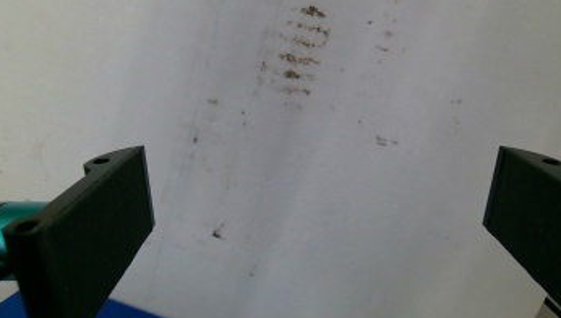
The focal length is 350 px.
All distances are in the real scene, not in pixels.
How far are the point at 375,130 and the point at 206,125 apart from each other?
0.404 feet

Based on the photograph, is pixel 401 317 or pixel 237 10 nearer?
pixel 237 10

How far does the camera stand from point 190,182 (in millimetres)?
271

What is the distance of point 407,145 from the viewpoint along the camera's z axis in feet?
0.83

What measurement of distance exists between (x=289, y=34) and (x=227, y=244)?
0.16 meters

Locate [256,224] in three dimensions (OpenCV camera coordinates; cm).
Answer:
(-1.8, 5.0, 27.3)

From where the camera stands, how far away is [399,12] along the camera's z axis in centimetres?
23.4

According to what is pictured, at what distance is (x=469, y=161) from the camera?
0.25 m

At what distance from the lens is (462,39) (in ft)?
0.77

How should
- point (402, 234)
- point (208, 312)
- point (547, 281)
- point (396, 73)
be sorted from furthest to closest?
point (208, 312)
point (402, 234)
point (396, 73)
point (547, 281)

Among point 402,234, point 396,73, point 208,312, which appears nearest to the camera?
point 396,73

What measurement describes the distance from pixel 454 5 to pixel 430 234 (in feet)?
0.54

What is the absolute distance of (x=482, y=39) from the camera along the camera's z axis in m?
0.23

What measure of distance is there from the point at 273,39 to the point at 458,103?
0.14m

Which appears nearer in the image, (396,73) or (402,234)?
(396,73)

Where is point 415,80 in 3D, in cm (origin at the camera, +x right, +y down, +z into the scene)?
(9.4, -5.5, 24.2)

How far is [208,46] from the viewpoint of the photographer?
250mm

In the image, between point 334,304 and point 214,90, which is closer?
point 214,90

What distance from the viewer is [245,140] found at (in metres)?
0.26

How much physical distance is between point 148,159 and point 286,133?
10.7 cm

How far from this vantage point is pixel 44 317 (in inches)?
2.49

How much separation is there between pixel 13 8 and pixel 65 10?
0.04 meters

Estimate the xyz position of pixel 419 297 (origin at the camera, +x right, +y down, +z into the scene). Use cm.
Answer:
(10.8, 10.8, 27.4)
